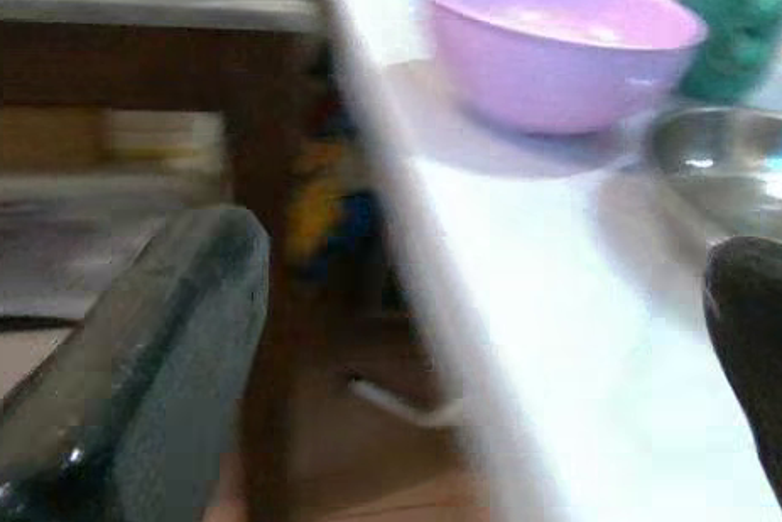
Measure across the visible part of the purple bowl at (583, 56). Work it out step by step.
Physical size ~ 12.3 cm
Opposite edges: (430, 27), (680, 75)
Apparent size = sqrt((680 - 430)**2 + (75 - 27)**2) = 255 px
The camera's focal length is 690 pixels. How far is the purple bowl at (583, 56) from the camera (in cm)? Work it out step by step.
Depth = focal length * physical size / apparent size = 690 * 12.3 / 255 = 33.3 cm
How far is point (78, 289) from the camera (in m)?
0.851
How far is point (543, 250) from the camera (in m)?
0.275
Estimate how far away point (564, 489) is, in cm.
19.2
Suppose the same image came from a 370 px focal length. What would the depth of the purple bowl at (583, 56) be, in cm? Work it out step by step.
Depth = focal length * physical size / apparent size = 370 * 12.3 / 255 = 17.8 cm
